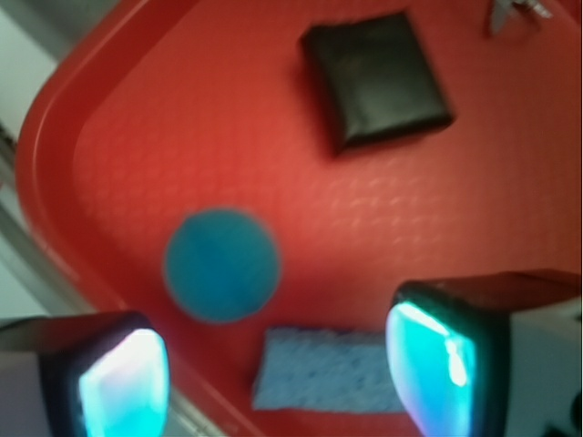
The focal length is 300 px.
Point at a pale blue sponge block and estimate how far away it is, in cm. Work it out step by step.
Pixel: (321, 370)
Edges: (328, 411), (331, 331)
Span in the image = √((331 - 328)² + (411 - 331)²) = 80 px
Real span ≈ 2.6 cm
Depth = focal length · real span / span in the image = 300 · 2.6 / 80 = 9.8 cm
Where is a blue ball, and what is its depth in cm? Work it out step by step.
Pixel: (221, 263)
Edges: (167, 286), (274, 243)
Span in the image = √((274 - 167)² + (286 - 243)²) = 115 px
Real span ≈ 4.7 cm
Depth = focal length · real span / span in the image = 300 · 4.7 / 115 = 12.3 cm
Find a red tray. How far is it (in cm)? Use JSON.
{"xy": [180, 111], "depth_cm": 12.7}
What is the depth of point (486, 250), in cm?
12.1
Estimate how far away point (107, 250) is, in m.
0.122
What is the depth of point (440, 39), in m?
0.126
